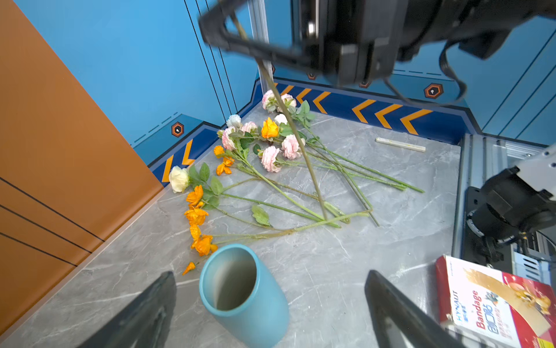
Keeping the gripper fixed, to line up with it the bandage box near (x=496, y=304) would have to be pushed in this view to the left.
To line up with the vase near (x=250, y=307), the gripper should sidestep left.
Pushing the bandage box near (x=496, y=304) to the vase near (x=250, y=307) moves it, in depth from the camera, closer
